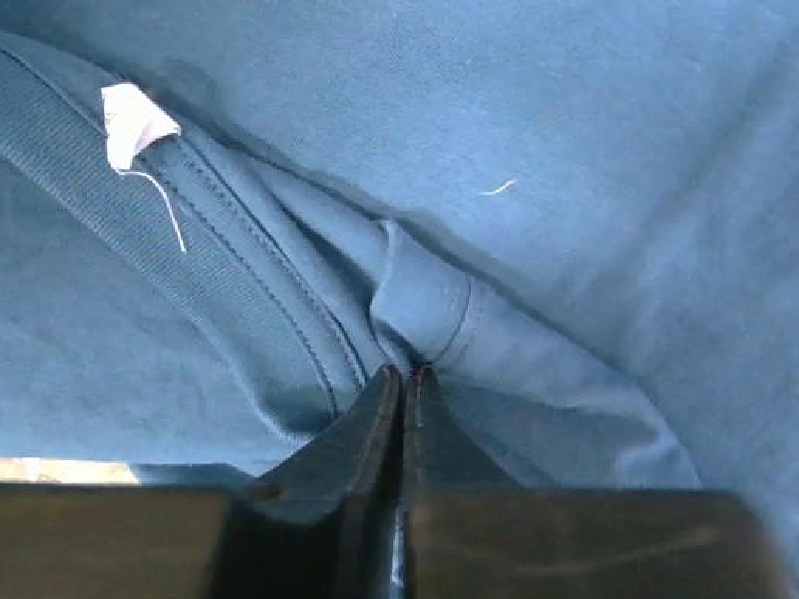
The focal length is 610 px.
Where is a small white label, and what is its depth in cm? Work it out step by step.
Pixel: (138, 123)
Edge pixels: (103, 88), (145, 146)
Apparent size = √((145 − 103)² + (146 − 88)²) = 72 px
Physical size ≈ 1.3 cm
Distance = focal length × physical size / apparent size = 610 × 1.3 / 72 = 11.0 cm
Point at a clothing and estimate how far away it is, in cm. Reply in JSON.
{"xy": [688, 263], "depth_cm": 12.9}
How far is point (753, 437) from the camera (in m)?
0.144
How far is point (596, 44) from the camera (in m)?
0.114
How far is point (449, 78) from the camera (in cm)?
12.1
